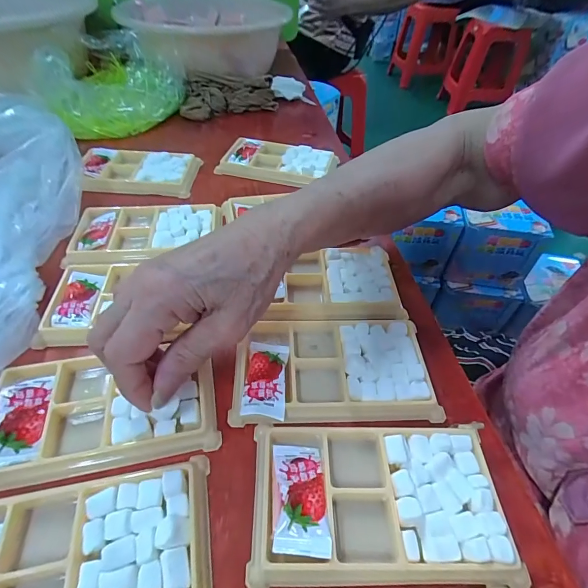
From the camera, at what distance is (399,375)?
0.817 feet

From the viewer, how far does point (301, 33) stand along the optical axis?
111.9cm

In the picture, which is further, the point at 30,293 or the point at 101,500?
the point at 30,293

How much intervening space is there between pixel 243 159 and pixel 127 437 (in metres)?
0.328

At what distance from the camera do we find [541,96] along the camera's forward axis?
0.778ft

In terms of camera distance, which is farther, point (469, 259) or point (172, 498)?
point (469, 259)

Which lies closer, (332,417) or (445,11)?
(332,417)

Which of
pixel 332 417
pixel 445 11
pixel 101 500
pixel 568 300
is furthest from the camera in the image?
pixel 445 11

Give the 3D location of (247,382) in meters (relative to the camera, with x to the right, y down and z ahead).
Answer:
(-0.030, 0.058, 0.239)

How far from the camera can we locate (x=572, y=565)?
9.13 inches

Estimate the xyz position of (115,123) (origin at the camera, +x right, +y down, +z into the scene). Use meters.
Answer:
(-0.237, -0.227, 0.479)

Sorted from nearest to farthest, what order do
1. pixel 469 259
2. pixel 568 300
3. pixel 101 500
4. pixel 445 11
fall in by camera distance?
pixel 101 500 < pixel 568 300 < pixel 469 259 < pixel 445 11

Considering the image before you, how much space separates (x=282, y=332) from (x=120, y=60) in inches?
19.66

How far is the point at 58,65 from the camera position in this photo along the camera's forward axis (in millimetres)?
431

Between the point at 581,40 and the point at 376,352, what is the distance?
2.797 meters

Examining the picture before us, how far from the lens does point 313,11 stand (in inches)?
41.86

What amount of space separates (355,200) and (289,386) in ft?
0.435

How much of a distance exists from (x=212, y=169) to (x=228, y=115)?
0.145 meters

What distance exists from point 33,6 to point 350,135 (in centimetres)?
134.8

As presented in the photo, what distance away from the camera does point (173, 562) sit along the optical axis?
6.94 inches

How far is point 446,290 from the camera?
0.732 m

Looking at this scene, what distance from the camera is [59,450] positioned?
0.711 ft

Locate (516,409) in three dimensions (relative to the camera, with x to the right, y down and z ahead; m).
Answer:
(0.170, 0.088, 0.284)
